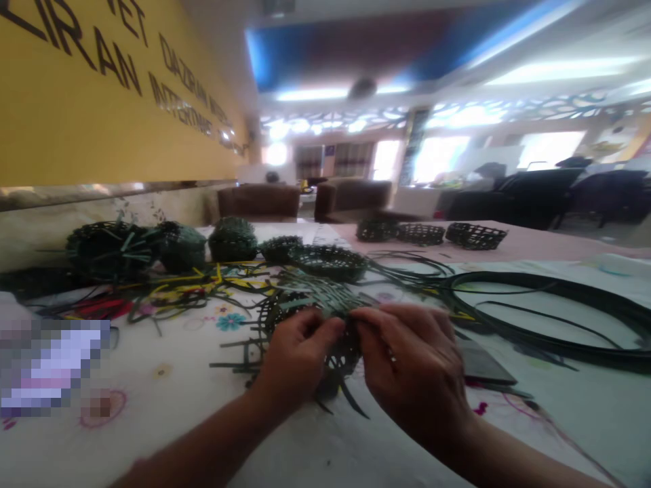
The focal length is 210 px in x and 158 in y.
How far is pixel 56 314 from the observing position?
1.027ft

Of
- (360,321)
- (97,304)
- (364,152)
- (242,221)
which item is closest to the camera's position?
(360,321)

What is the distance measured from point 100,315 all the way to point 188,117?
6.501 ft

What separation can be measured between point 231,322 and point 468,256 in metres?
0.861

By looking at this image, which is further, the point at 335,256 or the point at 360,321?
the point at 335,256

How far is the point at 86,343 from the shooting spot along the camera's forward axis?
25.1cm

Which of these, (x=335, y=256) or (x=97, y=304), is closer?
(x=97, y=304)

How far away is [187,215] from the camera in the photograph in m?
1.444

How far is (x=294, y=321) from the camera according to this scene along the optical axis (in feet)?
0.719

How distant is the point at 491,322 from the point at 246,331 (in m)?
0.465

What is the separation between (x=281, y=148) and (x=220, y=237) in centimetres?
507.4

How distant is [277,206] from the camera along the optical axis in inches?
71.10

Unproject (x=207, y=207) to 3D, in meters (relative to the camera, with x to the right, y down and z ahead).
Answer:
(-1.116, -0.478, 1.822)

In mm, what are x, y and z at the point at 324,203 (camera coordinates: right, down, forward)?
(-20, -451, 1858)

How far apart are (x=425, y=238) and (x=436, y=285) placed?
43.0 centimetres

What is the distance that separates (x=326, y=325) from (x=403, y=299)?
1.279 ft

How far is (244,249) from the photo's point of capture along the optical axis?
669 millimetres

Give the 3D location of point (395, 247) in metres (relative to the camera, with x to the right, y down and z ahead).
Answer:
(0.254, 0.018, 0.944)

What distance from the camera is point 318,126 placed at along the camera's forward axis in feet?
15.062

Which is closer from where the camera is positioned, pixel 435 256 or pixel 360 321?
pixel 360 321

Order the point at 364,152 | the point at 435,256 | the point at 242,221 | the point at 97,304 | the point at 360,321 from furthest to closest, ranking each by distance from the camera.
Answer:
the point at 364,152 → the point at 435,256 → the point at 242,221 → the point at 97,304 → the point at 360,321

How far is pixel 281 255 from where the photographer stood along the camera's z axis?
669 millimetres

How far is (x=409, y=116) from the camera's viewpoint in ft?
16.869
